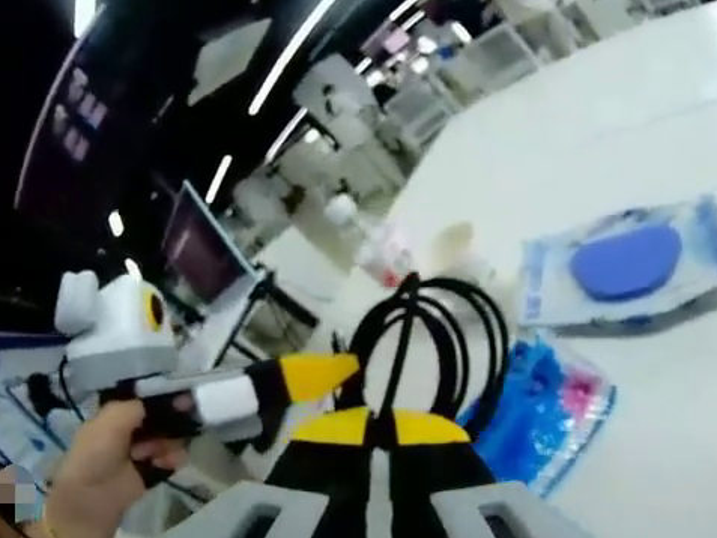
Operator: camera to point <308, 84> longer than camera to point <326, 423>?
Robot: Yes
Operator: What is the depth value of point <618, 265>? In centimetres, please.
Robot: 20.1
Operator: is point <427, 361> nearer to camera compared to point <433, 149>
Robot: Yes
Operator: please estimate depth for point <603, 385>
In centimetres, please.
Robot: 16.2
